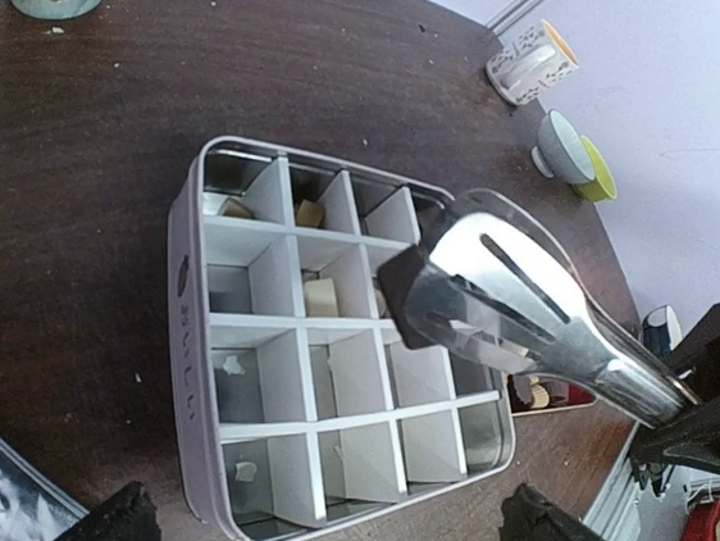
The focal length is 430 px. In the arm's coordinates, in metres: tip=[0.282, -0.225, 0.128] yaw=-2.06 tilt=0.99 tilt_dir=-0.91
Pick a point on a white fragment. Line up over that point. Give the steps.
White fragment: at (231, 366)
Where the gripper would land: (238, 498)
Error right in the picture ~ 0.011 m
Error up in the picture ~ 0.062 m
Picture right, in the arm's axes = (cos(yaw), sin(yaw)) = (cos(-2.06), sin(-2.06)) = (-0.470, -0.883)
Picture up, in the arm's axes = (-sin(yaw), cos(yaw)) = (0.883, -0.470)
Move = error right * picture right + error up * picture up = 0.011 * (-0.470, -0.883) + 0.062 * (0.883, -0.470) = (0.050, -0.039) m
Target = tip + move = (0.282, -0.225) + (0.050, -0.039) = (0.332, -0.264) m
Length of the move = sqrt(0.050**2 + (-0.039)**2) = 0.063 m
Lined up before moving (within 0.02 m)? 0.063 >= 0.02, so no
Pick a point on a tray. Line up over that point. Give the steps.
Tray: at (319, 427)
Where the gripper would land: (238, 498)
Error right in the picture ~ 0.037 m
Error up in the picture ~ 0.030 m
Picture right, in the arm's axes = (cos(yaw), sin(yaw)) = (cos(-2.06), sin(-2.06)) = (-0.470, -0.883)
Picture up, in the arm's axes = (-sin(yaw), cos(yaw)) = (0.883, -0.470)
Move = error right * picture right + error up * picture up = 0.037 * (-0.470, -0.883) + 0.030 * (0.883, -0.470) = (0.009, -0.047) m
Target = tip + move = (0.282, -0.225) + (0.009, -0.047) = (0.291, -0.272) m
Length of the move = sqrt(0.009**2 + (-0.047)**2) = 0.048 m
Lined up before moving (within 0.02 m)? 0.048 >= 0.02, so no
